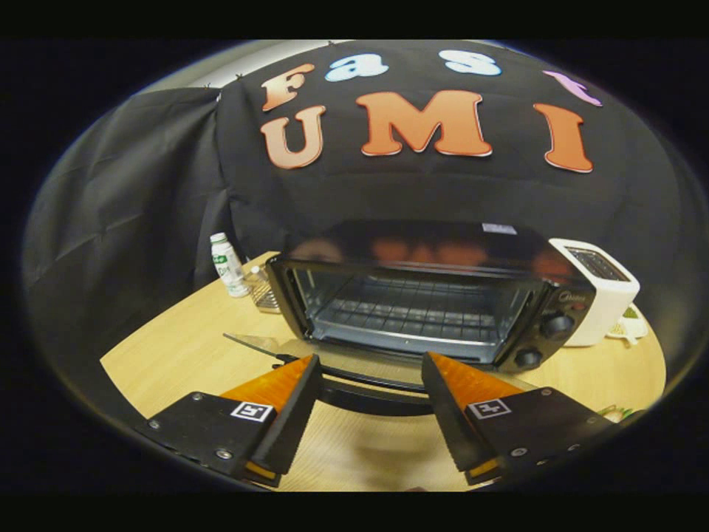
Estimate the distance between the camera and the white bottle at (227, 265).
=> ~21.2 inches
Give me the range from the camera to the point at (385, 159).
=> ~25.2 inches
Quick one: depth of the wooden table at (188, 355)?
=> ~15.3 inches
Quick one: depth of the point at (402, 188)?
=> ~26.1 inches
Quick one: depth of the point at (320, 410)?
=> ~10.2 inches
Which is further off, the point at (454, 183) or the point at (348, 182)?
=> the point at (348, 182)
